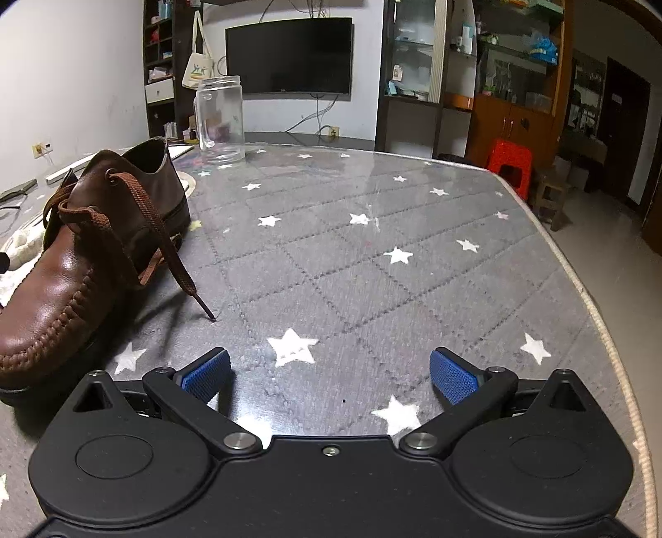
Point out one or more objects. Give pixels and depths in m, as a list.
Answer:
- red stool (509, 162): 1.751 m

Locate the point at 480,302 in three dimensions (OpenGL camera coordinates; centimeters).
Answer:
(11.2, -2.1, -21.5)

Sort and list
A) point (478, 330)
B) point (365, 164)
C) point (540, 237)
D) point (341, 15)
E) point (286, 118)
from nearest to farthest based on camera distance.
point (478, 330)
point (540, 237)
point (365, 164)
point (341, 15)
point (286, 118)

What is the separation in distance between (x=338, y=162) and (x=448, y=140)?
1924 mm

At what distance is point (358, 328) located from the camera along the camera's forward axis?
0.628 feet

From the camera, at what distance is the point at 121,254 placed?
147 mm

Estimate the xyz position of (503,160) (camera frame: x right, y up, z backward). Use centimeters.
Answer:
(116.5, 78.1, -176.0)

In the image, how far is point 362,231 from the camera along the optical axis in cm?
29.0

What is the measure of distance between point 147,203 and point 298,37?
2.389 m

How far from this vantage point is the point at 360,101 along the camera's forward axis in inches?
80.69

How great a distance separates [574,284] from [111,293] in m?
0.388

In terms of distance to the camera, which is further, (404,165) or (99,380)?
(404,165)

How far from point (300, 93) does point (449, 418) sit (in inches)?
99.65

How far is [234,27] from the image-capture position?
5.887ft

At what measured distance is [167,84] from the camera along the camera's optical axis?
191.1 cm

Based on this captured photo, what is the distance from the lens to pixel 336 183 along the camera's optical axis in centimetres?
38.3

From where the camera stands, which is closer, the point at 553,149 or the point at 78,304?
the point at 78,304

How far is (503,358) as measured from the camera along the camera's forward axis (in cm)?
17.1
